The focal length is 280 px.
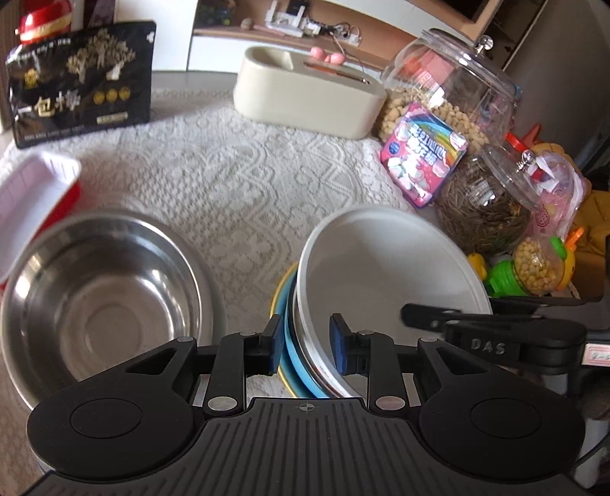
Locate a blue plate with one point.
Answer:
(292,343)

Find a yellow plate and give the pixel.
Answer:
(276, 297)

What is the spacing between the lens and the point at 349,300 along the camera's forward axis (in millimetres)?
172

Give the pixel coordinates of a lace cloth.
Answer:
(236, 179)

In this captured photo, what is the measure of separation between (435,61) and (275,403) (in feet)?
1.760

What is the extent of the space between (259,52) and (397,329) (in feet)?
1.499

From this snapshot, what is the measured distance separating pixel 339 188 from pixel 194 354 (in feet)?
1.096

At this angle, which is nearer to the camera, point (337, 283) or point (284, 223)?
point (337, 283)

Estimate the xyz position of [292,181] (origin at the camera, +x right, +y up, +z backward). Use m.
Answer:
(-0.016, 0.091, -0.363)

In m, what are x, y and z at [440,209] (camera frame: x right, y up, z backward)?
(0.214, 0.066, -0.413)

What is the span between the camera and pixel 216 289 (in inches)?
7.91

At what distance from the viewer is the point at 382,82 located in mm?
447

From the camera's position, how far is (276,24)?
133.3 centimetres

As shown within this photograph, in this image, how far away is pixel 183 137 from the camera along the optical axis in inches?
13.83

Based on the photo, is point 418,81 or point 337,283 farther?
point 418,81

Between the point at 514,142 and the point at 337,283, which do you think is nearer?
the point at 337,283

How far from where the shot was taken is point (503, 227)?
332 mm

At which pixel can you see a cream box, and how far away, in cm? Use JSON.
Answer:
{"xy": [309, 95], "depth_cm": 38.2}

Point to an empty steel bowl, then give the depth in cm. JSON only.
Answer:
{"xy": [99, 298], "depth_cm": 19.8}

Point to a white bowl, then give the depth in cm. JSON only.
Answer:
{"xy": [385, 266], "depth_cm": 18.0}

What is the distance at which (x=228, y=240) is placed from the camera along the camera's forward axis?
28.5cm

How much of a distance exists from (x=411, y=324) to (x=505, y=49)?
8.382 feet

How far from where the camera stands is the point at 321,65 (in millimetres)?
400
